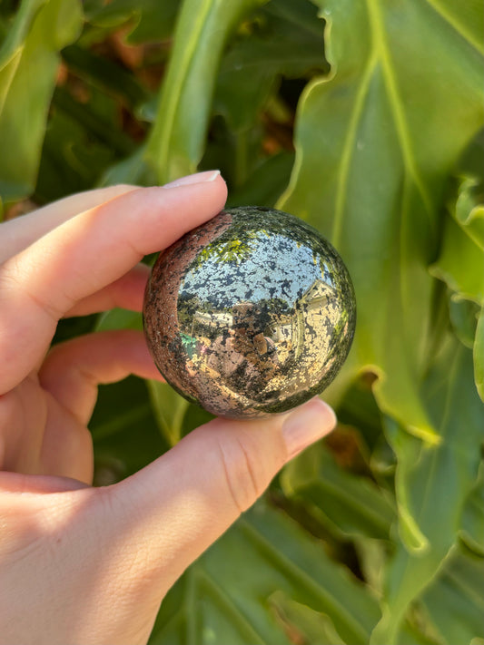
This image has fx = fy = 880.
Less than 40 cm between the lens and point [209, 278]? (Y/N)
Y
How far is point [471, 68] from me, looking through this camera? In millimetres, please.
265 mm from the camera.
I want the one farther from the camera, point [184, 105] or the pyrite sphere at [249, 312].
It would be point [184, 105].
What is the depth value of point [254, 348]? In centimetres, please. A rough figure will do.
Its depth is about 22 cm.
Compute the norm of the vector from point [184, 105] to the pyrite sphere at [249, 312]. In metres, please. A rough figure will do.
~0.08 m
